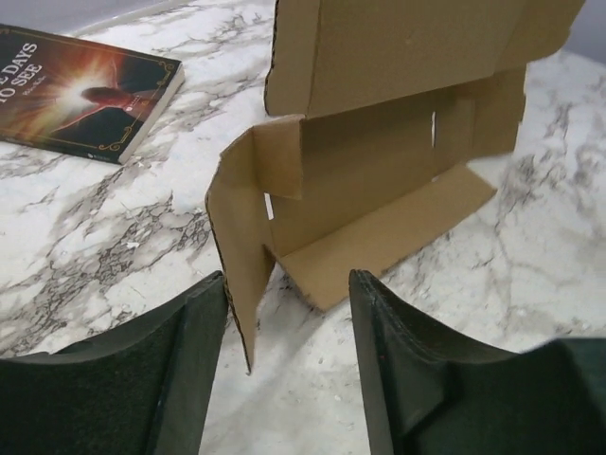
From the camera's perspective, if the gripper moves sideways to knock the book aside, is the gripper side farthest from the book its right or left?
right
To keep the book in view, which half of the photo should you cover, the left or right?
right
